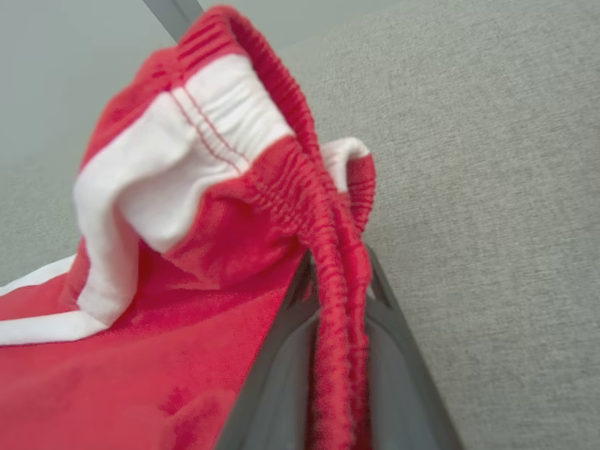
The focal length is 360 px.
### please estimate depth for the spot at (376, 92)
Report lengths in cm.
about 21.4 cm

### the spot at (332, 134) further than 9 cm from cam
yes

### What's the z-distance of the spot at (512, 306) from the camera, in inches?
about 5.0 in

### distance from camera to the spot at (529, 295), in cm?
about 12.6 cm

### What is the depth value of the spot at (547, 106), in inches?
about 6.3 in

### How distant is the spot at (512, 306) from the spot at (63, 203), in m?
about 0.326 m

